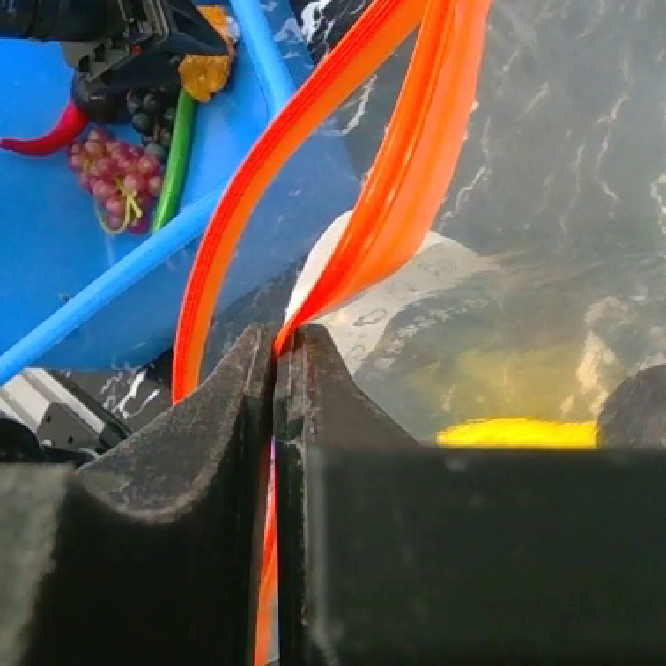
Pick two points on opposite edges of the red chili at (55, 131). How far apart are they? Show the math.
Actual size ≈ 7.3 cm
Endpoints: (17, 153), (85, 114)
Size in pixels = √((85 - 17)² + (153 - 114)²) = 78 px
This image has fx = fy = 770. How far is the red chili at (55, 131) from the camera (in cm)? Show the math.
Depth = focal length · actual size / size in pixels = 770 · 7.3 / 78 = 72.1 cm
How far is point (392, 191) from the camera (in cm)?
12.6
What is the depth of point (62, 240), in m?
0.631
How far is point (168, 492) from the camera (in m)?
0.070
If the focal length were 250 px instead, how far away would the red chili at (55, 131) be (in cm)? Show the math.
Depth = focal length · actual size / size in pixels = 250 · 7.3 / 78 = 23.4 cm
